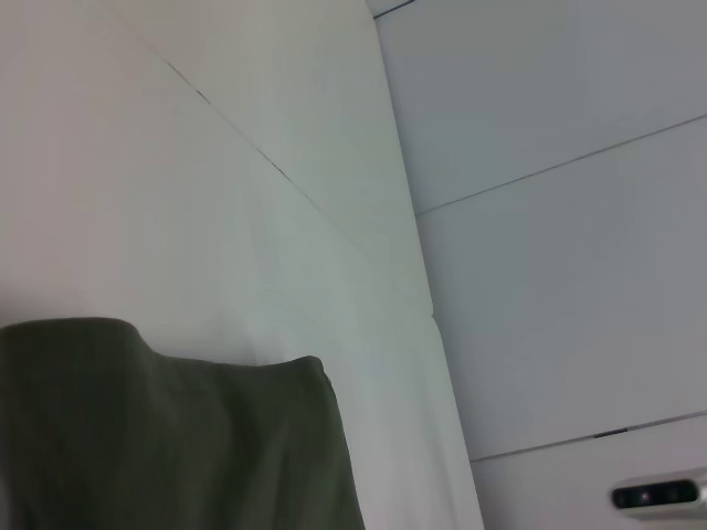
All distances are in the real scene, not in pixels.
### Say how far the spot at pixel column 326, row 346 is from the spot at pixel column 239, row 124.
About 18.4cm.

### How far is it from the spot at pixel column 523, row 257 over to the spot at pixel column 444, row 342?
About 16.4cm.

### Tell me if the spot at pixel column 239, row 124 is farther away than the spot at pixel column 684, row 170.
No.

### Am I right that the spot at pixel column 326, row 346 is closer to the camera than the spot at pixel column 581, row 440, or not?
Yes.

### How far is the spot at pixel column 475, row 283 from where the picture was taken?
About 97.4cm.

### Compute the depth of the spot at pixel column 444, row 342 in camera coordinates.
About 96.5cm.

